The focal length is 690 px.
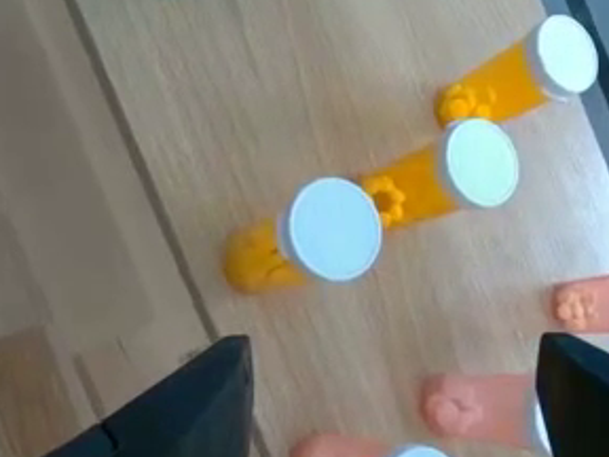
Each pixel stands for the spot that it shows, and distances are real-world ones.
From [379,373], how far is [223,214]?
0.078 m

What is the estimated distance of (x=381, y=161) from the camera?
0.257 m

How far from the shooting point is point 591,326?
27.3 centimetres

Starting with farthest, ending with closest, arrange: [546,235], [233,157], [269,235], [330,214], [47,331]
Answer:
[47,331] > [546,235] > [233,157] > [269,235] > [330,214]

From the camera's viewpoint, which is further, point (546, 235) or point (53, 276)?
point (53, 276)

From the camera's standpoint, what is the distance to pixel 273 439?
0.219m

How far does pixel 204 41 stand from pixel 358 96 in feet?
0.198

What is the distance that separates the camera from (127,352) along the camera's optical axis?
0.349 metres

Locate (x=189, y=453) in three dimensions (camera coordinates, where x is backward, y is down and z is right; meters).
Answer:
(-0.073, 0.024, -0.012)

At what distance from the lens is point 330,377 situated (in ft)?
0.762

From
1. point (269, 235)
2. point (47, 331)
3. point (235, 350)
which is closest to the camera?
point (235, 350)

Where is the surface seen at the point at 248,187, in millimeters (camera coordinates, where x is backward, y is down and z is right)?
(-232, -14, -18)

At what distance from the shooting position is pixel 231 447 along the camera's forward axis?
89 millimetres

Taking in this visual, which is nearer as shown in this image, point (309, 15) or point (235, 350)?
point (235, 350)

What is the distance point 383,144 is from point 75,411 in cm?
19.9

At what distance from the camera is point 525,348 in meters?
0.271

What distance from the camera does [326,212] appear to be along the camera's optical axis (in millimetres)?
173

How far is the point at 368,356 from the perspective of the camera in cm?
24.0

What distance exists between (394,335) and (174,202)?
0.299 ft

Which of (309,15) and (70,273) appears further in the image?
(70,273)

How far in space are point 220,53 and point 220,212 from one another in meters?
0.055

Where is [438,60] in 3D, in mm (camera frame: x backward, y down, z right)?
(-277, -68, 55)

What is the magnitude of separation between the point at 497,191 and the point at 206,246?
9.3 cm
